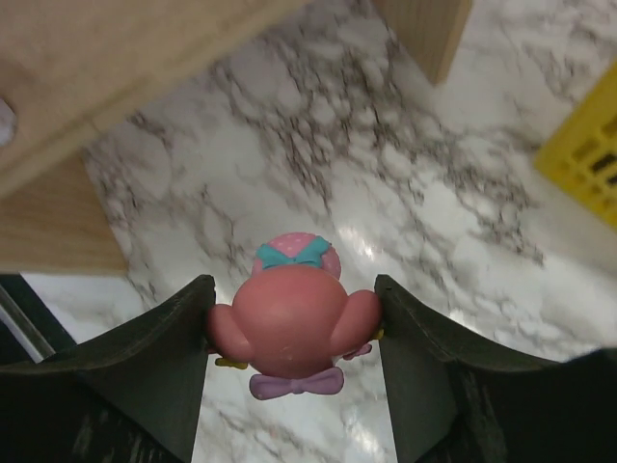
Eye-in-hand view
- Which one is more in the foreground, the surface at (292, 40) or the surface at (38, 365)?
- the surface at (38, 365)
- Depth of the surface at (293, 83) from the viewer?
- approximately 40.7 cm
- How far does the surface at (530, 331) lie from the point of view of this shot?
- approximately 33.6 cm
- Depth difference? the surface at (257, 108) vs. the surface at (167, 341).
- approximately 31.6 cm
